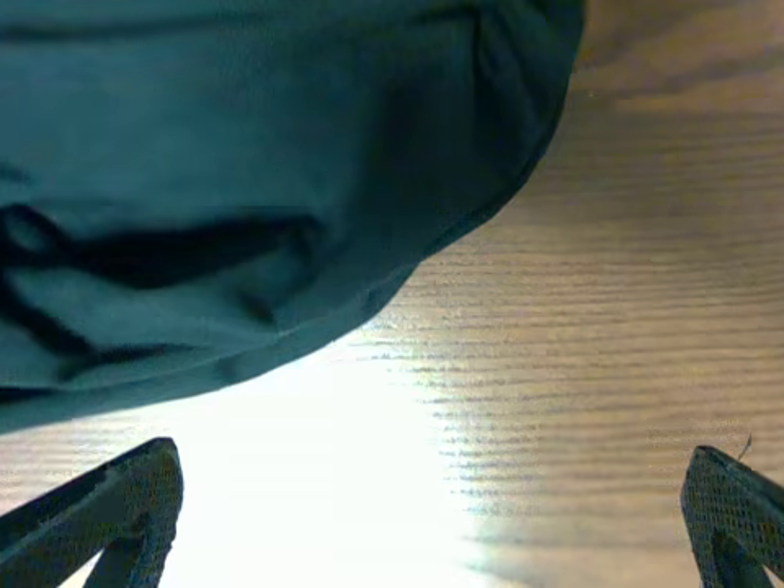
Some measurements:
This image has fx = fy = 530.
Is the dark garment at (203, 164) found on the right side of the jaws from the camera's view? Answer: No
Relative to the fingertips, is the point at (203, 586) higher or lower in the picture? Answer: The point at (203, 586) is lower in the picture.
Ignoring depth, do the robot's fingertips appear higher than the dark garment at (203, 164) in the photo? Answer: No.
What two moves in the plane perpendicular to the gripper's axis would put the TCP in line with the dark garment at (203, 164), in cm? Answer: It's 8.1 cm left and 3.5 cm up in the gripper's frame.
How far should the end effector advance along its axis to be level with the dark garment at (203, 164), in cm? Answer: Close to 11.4 cm.
